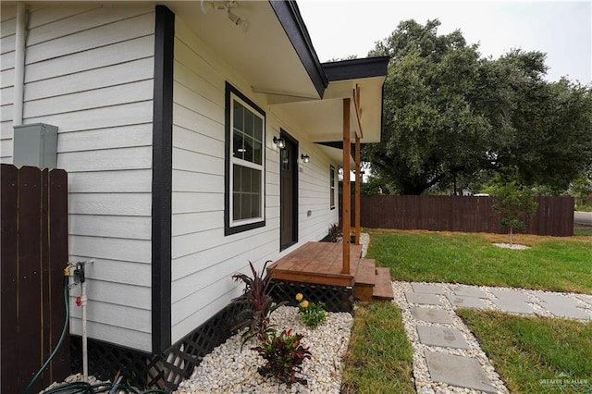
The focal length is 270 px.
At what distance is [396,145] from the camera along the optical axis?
34.4ft

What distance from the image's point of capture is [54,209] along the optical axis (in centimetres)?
189

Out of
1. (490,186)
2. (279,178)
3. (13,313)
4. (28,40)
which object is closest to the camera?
(13,313)

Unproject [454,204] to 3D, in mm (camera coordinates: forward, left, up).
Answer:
(10664, -6350, -315)

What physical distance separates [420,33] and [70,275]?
48.6ft

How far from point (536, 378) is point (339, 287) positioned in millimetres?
1793

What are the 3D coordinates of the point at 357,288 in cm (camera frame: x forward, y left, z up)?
(354, -82, -121)

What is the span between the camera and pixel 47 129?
2.07 m

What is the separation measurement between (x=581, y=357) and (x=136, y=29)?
4439 millimetres

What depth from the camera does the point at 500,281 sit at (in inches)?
171

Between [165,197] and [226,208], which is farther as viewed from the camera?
[226,208]

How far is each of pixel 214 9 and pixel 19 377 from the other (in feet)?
8.90

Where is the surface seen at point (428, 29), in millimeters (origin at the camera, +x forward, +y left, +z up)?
(11914, -5936, 7508)

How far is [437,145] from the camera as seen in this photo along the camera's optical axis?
1035 centimetres

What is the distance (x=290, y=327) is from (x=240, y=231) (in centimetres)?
115

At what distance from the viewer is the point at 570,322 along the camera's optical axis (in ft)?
9.72

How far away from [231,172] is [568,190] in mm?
30147

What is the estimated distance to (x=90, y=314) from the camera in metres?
2.02

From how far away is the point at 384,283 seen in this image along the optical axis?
13.2ft

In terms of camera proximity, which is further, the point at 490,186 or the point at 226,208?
the point at 490,186

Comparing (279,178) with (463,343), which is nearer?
(463,343)

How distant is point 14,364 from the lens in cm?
164

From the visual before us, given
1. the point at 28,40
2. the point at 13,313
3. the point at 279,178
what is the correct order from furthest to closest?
the point at 279,178 → the point at 28,40 → the point at 13,313
